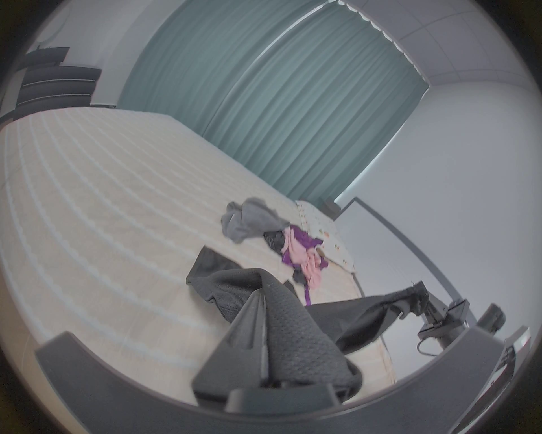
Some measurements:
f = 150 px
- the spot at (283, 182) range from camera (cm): 167
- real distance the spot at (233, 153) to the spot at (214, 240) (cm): 138
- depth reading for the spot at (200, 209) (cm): 47
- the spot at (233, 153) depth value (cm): 153
